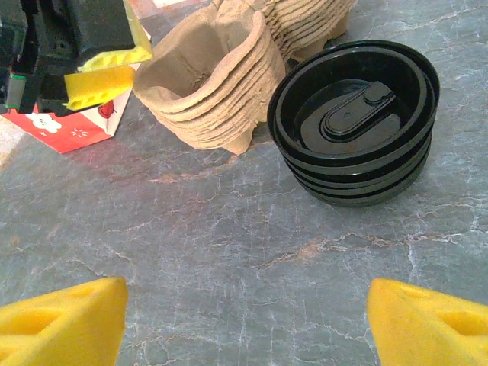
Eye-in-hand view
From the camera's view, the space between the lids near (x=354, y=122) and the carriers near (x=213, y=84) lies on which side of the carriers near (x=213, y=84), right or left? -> Right
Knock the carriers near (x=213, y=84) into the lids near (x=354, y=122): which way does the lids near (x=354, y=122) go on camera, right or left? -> Right
